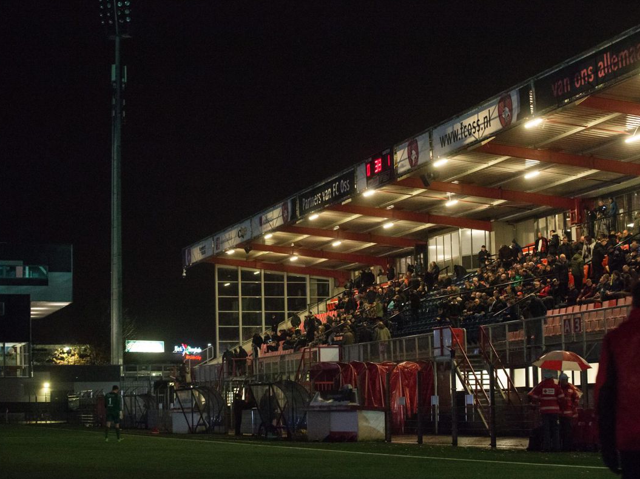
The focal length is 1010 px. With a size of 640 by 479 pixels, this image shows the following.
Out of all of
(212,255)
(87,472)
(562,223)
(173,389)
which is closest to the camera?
(87,472)

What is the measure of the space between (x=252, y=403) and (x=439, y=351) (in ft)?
20.9

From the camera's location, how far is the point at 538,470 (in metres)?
13.5

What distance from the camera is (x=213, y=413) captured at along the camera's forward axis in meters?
31.8

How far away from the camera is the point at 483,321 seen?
102 ft

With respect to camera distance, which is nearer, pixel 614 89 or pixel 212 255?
pixel 614 89

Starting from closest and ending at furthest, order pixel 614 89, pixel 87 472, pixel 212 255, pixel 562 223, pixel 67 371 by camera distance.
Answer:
pixel 87 472, pixel 614 89, pixel 562 223, pixel 212 255, pixel 67 371

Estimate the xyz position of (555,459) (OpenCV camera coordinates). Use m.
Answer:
(3.68, 3.45, 15.77)

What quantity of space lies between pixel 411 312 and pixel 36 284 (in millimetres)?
32099

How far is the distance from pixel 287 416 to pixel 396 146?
1257 cm

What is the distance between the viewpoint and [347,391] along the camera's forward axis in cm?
2378

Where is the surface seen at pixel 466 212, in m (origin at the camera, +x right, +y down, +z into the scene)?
(6.45, -1.20, 44.40)

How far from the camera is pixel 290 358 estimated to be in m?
32.6

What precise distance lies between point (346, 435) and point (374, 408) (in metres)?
0.92

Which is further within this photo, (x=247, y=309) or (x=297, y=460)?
(x=247, y=309)

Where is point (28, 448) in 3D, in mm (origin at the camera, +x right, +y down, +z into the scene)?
(-6269, 4496, 21603)

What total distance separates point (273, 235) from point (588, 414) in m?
32.8

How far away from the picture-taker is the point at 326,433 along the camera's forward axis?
23.6 meters

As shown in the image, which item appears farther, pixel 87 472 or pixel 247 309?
pixel 247 309

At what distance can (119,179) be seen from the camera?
53.2m

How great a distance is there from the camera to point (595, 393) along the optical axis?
537cm

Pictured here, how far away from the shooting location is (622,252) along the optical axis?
27418mm

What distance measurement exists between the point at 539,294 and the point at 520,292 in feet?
3.45
